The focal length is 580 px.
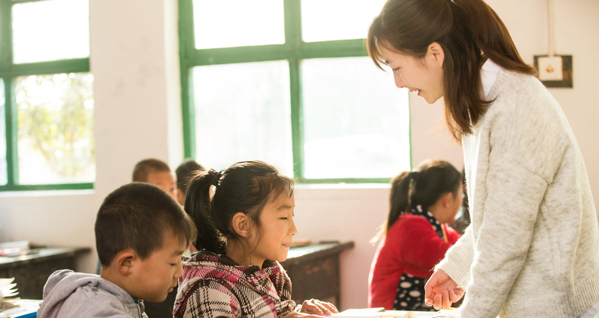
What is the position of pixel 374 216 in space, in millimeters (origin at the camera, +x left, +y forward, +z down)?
(-440, 3385, 338)

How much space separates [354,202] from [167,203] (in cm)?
232

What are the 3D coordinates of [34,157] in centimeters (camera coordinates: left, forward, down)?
(193, 421, -1)

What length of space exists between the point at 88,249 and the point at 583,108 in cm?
311

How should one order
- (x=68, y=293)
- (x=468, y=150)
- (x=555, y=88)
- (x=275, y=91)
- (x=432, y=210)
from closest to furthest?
(x=68, y=293) → (x=468, y=150) → (x=432, y=210) → (x=555, y=88) → (x=275, y=91)

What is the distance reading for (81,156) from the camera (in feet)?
13.3

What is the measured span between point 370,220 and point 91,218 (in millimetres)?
1872

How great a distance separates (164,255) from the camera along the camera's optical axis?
1152 mm

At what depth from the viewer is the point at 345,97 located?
3574mm

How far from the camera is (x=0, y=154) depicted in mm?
4297

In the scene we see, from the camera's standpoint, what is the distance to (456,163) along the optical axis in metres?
3.18

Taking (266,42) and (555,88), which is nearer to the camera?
(555,88)

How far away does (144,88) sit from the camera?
371 centimetres

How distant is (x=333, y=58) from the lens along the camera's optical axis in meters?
3.57

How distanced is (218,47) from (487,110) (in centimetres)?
284

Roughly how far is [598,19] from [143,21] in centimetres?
265

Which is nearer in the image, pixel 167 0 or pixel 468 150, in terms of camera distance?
pixel 468 150

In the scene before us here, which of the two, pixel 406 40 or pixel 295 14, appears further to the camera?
pixel 295 14

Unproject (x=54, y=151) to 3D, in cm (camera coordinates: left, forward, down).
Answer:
(176, 415, -6)

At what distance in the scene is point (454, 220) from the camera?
2543 mm

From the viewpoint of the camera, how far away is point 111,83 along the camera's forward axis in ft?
12.4

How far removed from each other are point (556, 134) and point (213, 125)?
2.93m

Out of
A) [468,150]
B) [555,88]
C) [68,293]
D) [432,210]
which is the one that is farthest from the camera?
[555,88]
